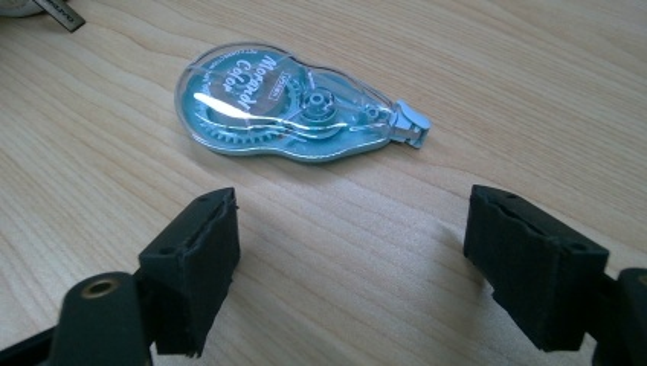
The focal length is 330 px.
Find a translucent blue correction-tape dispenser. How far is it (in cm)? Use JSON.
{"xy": [295, 115], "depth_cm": 11.7}
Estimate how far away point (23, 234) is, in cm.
10.9
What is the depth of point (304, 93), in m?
0.119
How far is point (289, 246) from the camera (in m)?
0.106
